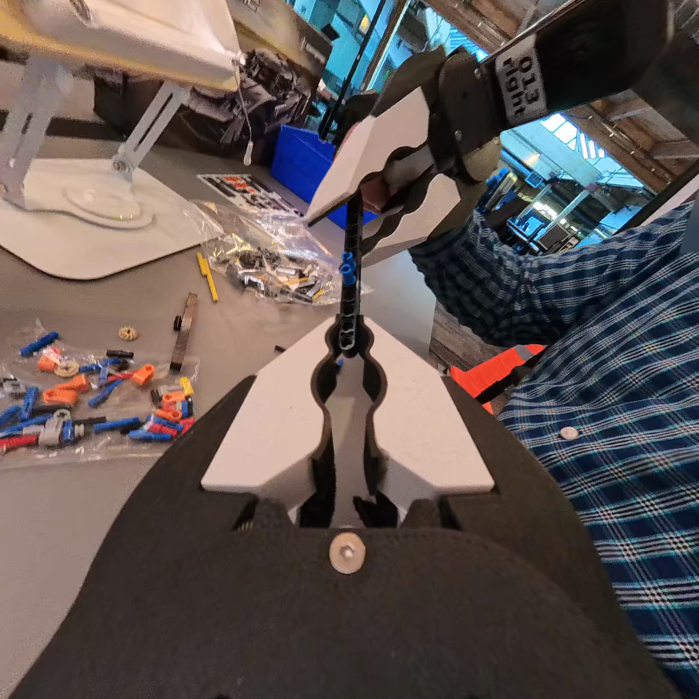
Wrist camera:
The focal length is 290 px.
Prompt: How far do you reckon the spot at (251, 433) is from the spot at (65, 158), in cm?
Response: Around 48.2cm, point to point.

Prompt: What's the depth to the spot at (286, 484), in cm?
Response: That's 6.5cm.

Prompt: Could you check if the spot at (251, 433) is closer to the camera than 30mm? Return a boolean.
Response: false

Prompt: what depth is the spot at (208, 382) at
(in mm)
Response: Somewhere near 250mm.

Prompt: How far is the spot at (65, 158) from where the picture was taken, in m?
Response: That's 0.347m.

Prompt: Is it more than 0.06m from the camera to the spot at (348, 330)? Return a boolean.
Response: true

